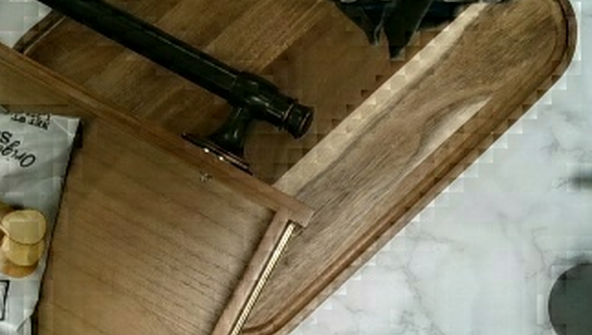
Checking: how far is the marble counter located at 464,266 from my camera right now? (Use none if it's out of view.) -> Around 45.0 cm
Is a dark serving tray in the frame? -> Yes
